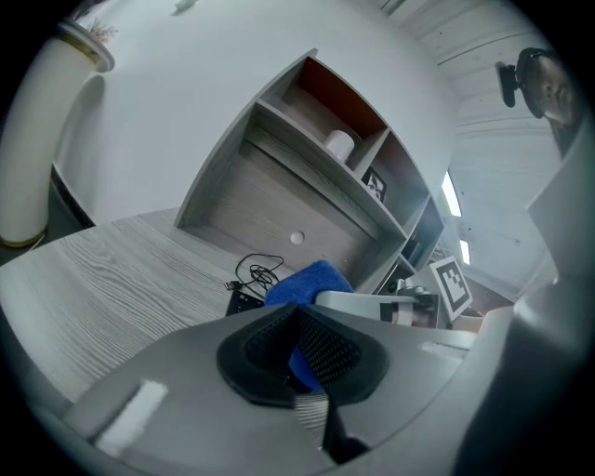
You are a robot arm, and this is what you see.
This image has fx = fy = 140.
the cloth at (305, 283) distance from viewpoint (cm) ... 15
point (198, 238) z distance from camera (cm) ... 29
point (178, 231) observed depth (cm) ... 25
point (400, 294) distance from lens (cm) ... 15
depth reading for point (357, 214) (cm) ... 49
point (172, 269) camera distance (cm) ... 17
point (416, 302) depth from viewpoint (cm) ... 12
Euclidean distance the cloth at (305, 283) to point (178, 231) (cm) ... 29
